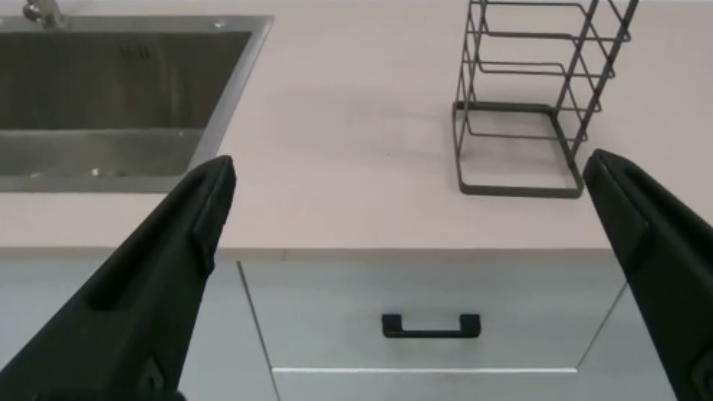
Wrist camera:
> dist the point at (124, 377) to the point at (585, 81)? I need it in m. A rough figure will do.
0.65 m.
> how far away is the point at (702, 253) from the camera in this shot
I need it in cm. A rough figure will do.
9 cm.
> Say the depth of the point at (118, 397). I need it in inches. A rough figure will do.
3 in.
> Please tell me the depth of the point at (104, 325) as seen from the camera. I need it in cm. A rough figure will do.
8 cm.
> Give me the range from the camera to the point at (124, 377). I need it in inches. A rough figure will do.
3 in.
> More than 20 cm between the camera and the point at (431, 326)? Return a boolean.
True
